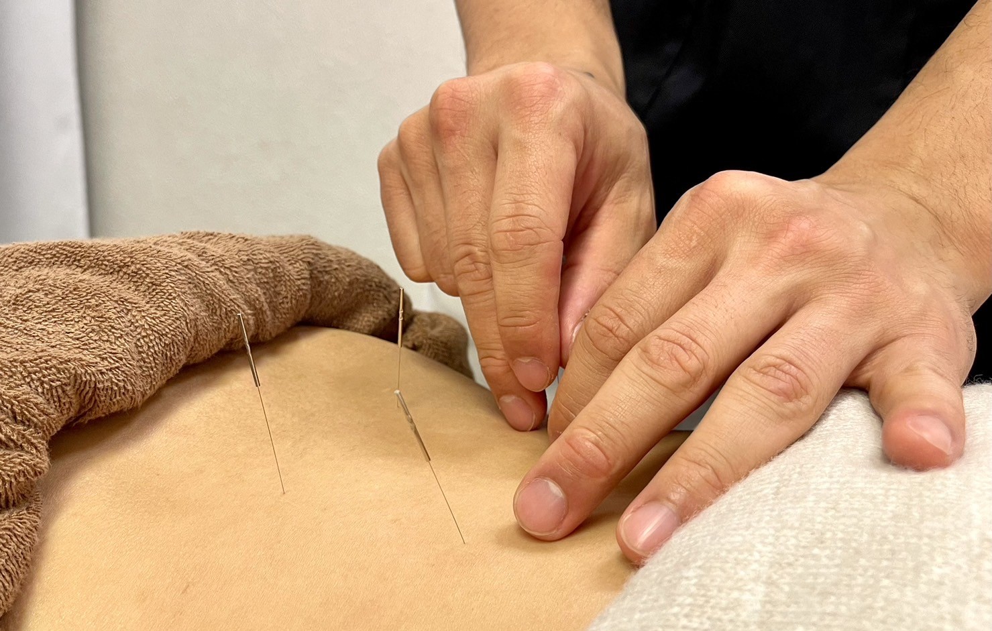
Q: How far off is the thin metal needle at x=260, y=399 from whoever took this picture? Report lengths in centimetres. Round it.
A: 31
